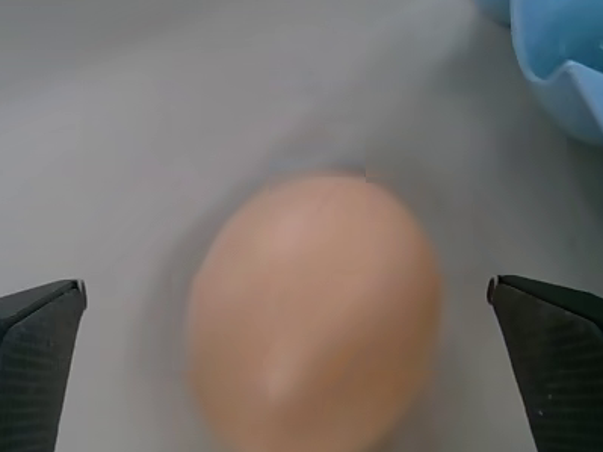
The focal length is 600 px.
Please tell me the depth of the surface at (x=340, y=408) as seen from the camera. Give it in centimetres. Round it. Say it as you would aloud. ten centimetres
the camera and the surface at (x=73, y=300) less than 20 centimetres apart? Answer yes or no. yes
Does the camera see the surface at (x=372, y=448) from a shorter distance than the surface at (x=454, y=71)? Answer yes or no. yes
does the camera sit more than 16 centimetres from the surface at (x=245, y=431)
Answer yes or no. no
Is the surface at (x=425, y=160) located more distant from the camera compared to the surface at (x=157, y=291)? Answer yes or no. yes
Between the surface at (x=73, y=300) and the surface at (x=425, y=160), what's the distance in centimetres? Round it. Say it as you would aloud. nine centimetres
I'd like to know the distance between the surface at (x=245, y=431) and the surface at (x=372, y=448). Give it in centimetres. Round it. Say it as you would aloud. two centimetres
